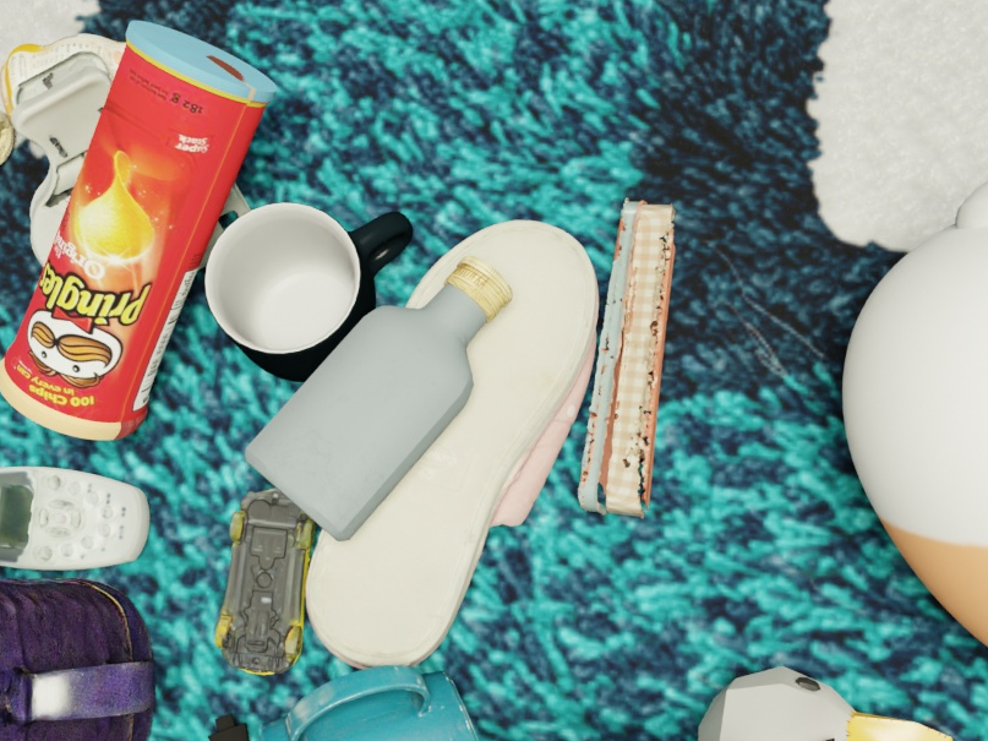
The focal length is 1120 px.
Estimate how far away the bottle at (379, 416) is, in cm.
59.5
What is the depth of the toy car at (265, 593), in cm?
64.2
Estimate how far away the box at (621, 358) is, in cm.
64.2
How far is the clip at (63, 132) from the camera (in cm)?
66.9
